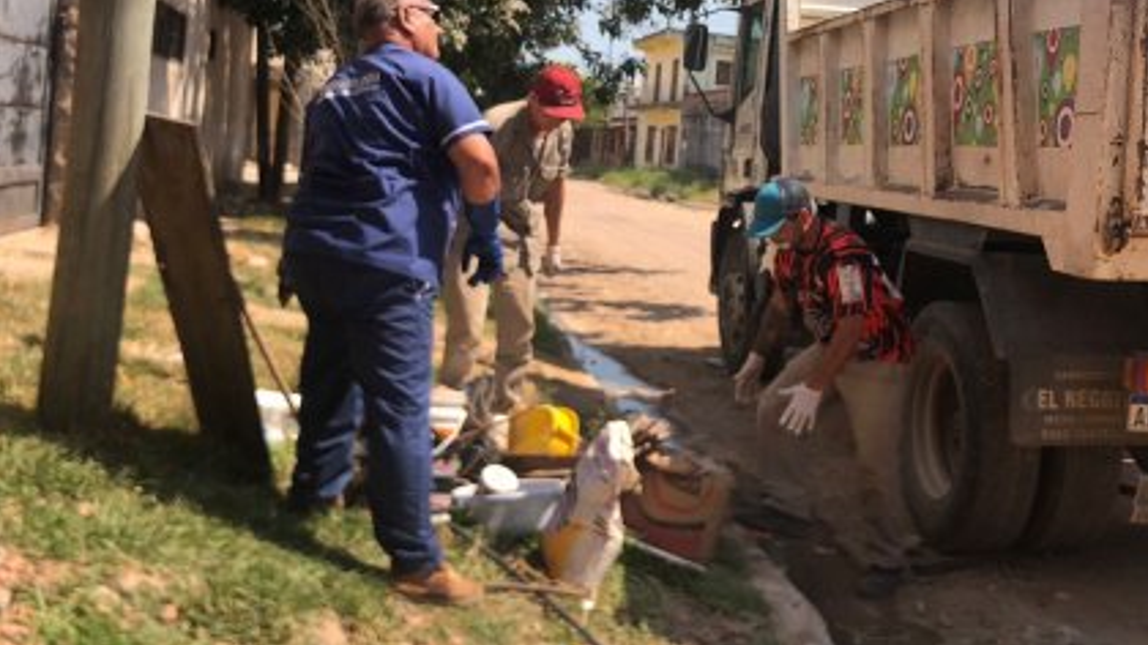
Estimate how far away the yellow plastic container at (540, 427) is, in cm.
512.1
